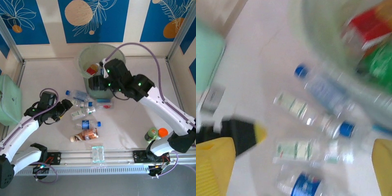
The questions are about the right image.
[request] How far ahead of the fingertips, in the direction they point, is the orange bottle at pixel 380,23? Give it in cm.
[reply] Approx. 21.4cm.
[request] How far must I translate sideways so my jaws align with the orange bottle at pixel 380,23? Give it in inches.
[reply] About 4.4in right.
